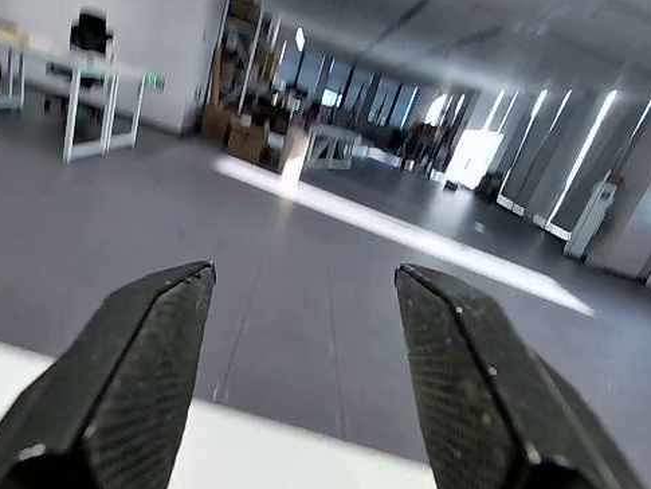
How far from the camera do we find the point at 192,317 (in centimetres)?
8.6

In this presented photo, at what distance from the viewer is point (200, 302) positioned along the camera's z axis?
0.090 metres

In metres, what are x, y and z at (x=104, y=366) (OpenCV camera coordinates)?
(-0.032, 0.018, 0.058)

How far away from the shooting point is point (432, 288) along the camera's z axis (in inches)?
3.13

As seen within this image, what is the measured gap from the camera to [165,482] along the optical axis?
7.1 centimetres

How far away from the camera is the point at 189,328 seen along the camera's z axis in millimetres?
84

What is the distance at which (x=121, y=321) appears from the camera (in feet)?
0.219

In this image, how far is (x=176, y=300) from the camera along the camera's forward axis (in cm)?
7.8

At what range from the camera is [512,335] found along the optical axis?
0.068 metres

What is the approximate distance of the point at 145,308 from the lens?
7.0cm
